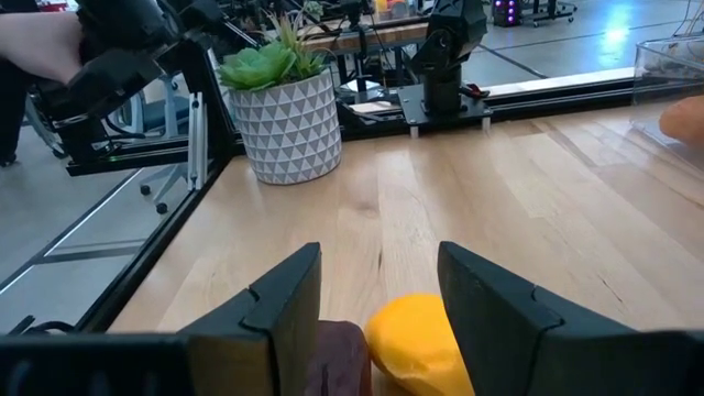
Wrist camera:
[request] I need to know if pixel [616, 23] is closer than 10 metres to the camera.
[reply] yes
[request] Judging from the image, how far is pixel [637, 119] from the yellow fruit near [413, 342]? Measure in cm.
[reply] 44.8 centimetres
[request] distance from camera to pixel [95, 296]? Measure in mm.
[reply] 327 millimetres
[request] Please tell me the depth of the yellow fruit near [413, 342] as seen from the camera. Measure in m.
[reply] 0.194 metres
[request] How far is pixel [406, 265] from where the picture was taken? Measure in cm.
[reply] 30.5 centimetres
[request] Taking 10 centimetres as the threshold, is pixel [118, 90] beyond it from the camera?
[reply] yes
